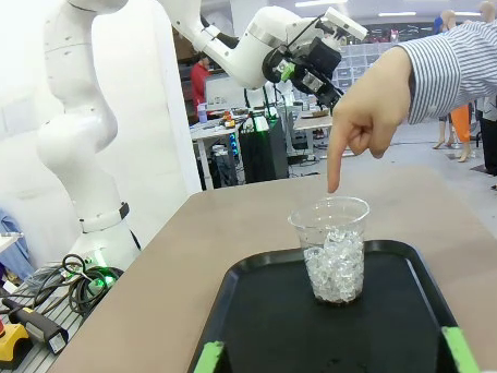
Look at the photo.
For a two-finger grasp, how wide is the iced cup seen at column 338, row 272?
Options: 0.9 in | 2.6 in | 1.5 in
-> 2.6 in
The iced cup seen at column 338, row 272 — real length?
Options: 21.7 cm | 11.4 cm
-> 11.4 cm
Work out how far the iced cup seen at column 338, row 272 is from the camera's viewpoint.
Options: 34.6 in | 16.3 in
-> 16.3 in
